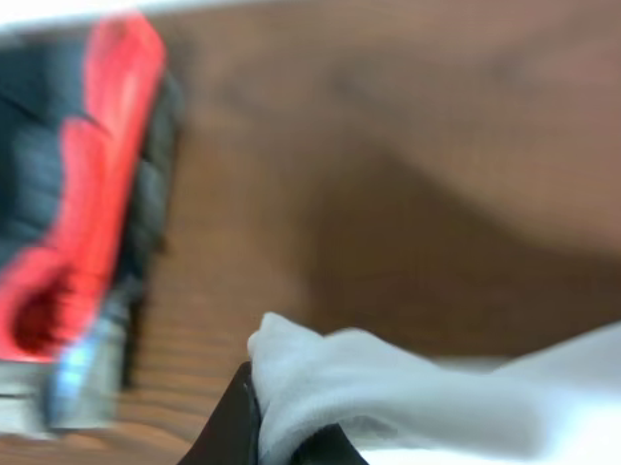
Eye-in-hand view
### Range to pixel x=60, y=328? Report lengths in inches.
Around 8.2in.

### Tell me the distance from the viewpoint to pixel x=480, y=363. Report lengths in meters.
Its depth is about 0.263m.

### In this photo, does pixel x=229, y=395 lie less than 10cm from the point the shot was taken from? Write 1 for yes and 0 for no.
1

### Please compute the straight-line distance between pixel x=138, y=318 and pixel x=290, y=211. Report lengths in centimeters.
About 12.7cm.

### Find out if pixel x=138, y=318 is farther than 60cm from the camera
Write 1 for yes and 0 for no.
0

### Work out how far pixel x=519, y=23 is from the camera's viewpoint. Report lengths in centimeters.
Depth: 33.2cm.

